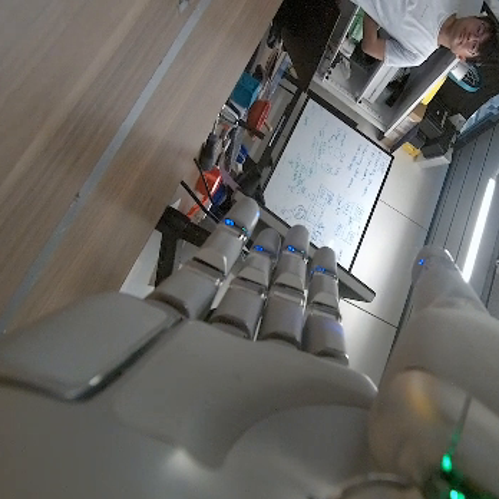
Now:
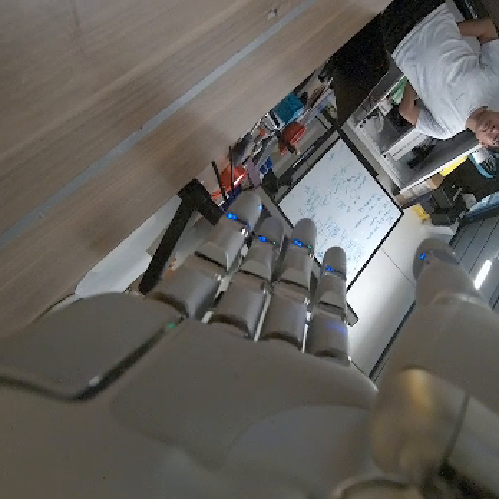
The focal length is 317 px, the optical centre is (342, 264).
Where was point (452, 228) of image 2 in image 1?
[446, 157]
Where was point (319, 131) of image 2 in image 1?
[285, 98]
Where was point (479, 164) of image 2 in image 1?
[461, 79]
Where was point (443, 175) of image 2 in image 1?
[425, 104]
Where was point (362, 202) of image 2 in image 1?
[349, 159]
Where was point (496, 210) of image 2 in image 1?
[488, 122]
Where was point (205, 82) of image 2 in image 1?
[134, 114]
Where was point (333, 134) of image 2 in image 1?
[301, 96]
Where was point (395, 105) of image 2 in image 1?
[357, 43]
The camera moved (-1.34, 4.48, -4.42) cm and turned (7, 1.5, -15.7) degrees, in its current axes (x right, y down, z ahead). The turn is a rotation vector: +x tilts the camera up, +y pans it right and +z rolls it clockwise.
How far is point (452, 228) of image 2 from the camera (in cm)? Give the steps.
Same point in image 1: (446, 157)
Lens distortion: small, but non-square pixels can throw off triangulation
Estimated depth ≈ 312.7 cm
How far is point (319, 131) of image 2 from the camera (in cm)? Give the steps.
Same point in image 1: (285, 98)
Lens distortion: small, but non-square pixels can throw off triangulation
Estimated depth ≈ 215.5 cm
